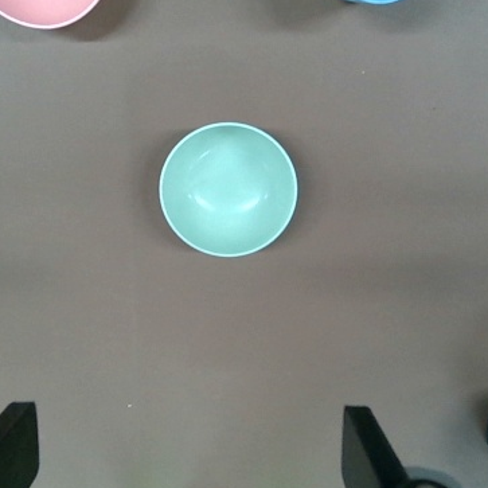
[request] How distant is the green bowl at (x=227, y=179) from the gripper fingertips? Tell me briefly.
[reply] About 416 millimeters.
